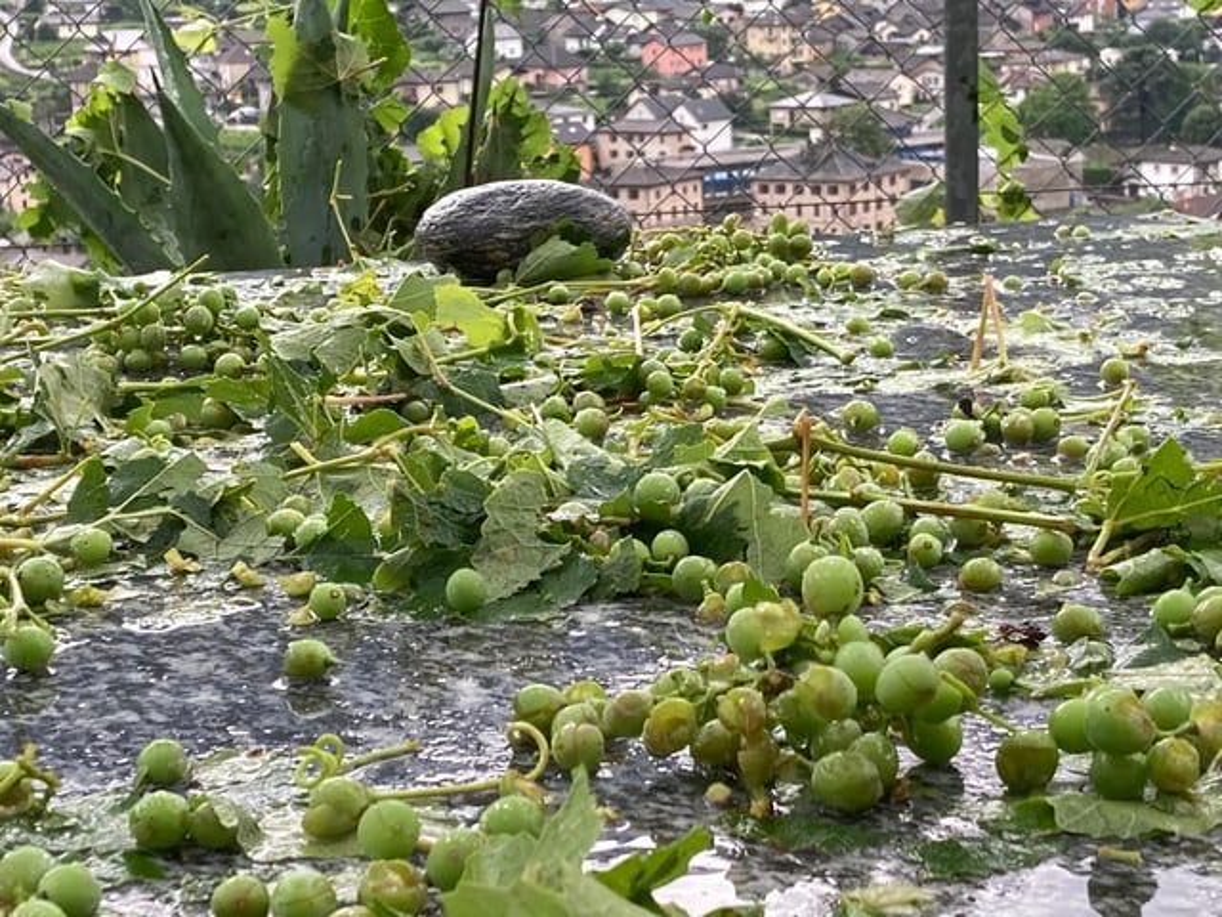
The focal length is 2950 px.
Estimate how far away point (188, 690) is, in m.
1.611
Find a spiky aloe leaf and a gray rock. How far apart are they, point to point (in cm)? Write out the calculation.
Spiky aloe leaf: pixel (212, 201), depth: about 290.2 cm
Gray rock: pixel (516, 224), depth: about 247.5 cm
Offset across the image: about 31.8 cm
Depth offset = 290.2 - 247.5 = 42.7 cm
Total distance = sqrt(offset across the image^2 + depth offset^2) = sqrt(31.8^2 + 42.7^2) = 53.2 cm
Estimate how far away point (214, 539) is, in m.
1.760
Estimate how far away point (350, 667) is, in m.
1.620
